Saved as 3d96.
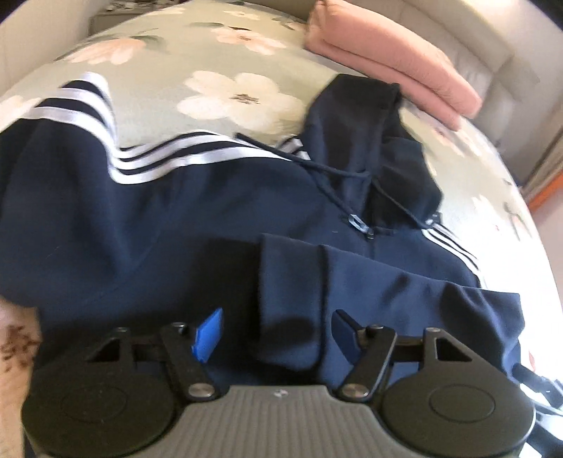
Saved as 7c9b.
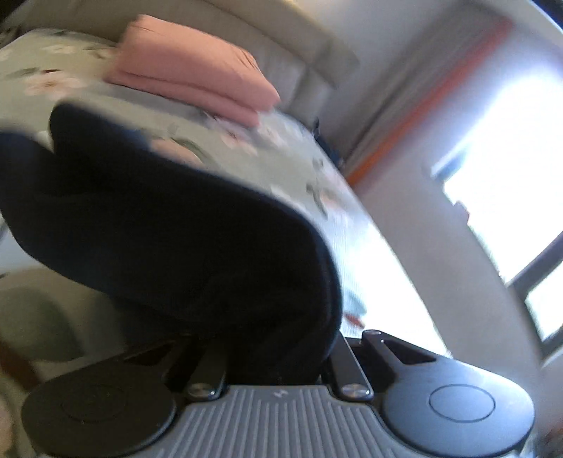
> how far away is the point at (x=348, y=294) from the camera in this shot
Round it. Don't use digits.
Twenty-three inches.
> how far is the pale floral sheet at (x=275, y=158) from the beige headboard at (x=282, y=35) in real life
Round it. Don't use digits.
Thirty-four inches.
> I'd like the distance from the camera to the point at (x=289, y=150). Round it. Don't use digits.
Forty-one inches.
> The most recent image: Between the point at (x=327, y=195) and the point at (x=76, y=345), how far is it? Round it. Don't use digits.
Thirty-six inches.
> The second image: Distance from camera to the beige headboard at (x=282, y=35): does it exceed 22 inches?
Yes.
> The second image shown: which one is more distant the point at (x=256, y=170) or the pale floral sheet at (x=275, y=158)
The pale floral sheet at (x=275, y=158).
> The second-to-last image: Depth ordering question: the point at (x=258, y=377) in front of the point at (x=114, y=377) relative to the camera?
No.
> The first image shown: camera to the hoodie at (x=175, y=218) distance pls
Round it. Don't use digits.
Seven inches.
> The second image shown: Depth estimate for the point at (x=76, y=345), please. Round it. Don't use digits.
Eight inches.
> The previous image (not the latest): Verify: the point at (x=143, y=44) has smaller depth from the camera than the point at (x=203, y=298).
No.
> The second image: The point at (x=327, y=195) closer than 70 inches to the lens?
Yes.
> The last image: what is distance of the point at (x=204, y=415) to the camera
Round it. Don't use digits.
Two inches.
